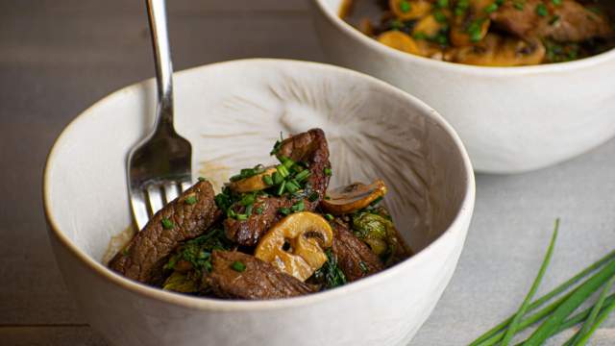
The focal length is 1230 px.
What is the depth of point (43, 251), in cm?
53.2
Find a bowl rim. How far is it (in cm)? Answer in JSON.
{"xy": [258, 305], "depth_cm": 38.6}
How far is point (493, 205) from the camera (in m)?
0.56
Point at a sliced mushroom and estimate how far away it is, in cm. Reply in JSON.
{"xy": [500, 52], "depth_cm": 55.5}
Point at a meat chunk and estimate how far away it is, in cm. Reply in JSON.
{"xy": [270, 206], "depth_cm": 44.8}
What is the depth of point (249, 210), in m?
0.44
